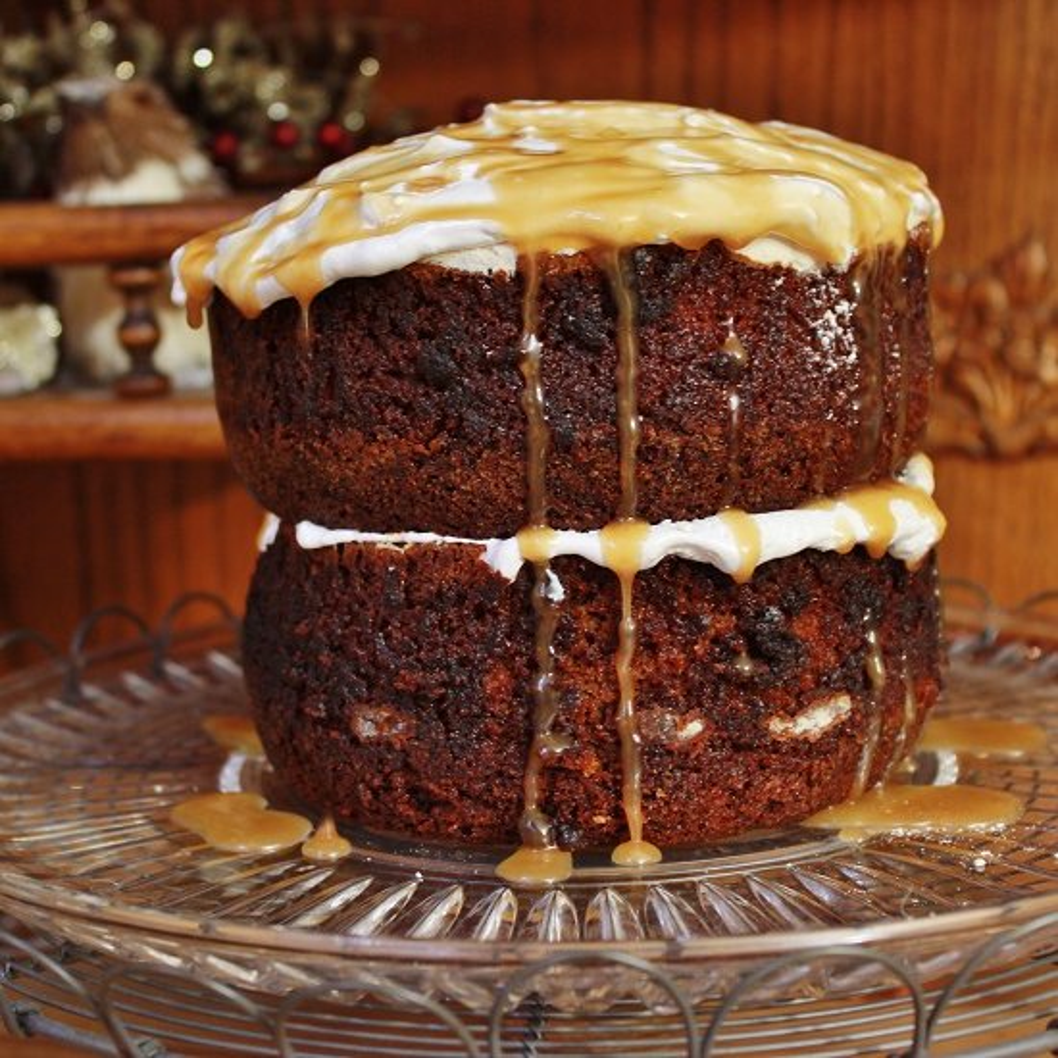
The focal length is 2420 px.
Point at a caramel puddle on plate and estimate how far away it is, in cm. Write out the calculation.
Pixel: (920, 810)
Opposite edges: (805, 822), (1024, 805)
Span in pixels = sqrt((1024 - 805)^2 + (822 - 805)^2) = 220 px
True span: about 5.3 cm
Depth = focal length * true span / span in pixels = 2420 * 5.3 / 220 = 58.3 cm
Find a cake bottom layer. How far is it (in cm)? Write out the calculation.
Pixel: (464, 670)
Opposite edges: (251, 687), (937, 687)
Span in pixels = 937 - 251 = 686 px
True span: about 16.1 cm
Depth = focal length * true span / span in pixels = 2420 * 16.1 / 686 = 56.8 cm
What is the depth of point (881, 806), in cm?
58.3
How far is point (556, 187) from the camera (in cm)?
52.6
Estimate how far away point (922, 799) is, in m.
0.588
